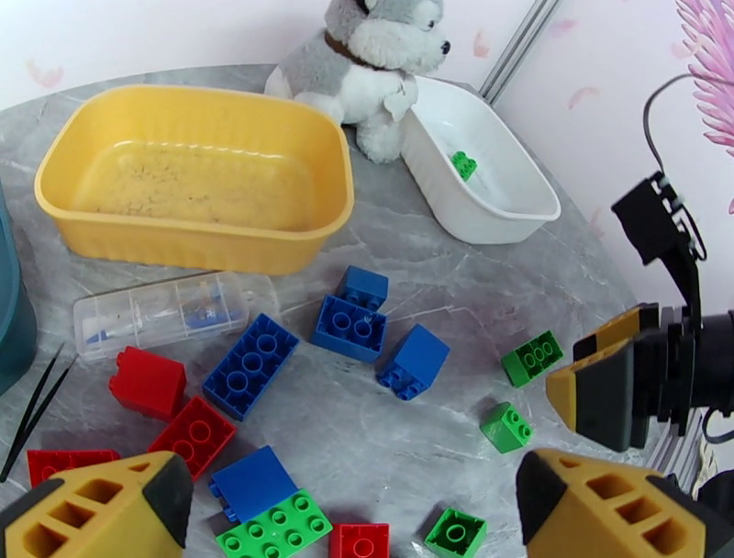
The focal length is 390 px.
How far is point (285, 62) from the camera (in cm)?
34.5
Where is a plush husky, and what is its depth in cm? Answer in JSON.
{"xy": [355, 68], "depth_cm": 30.3}
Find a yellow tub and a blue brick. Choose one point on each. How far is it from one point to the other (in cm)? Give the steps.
Yellow tub: at (187, 177), depth ≈ 30.8 cm
Blue brick: at (256, 359), depth ≈ 23.3 cm
Difference in the image plane ≈ 16.7 cm
Depth difference = 30.8 − 23.3 = 7.5 cm
Total distance = √(difference in the image plane² + depth difference²) = √(16.7² + 7.5²) = 18.3 cm
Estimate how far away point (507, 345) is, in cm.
33.8
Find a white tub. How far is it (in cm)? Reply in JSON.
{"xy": [506, 200], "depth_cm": 46.0}
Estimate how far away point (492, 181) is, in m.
0.47
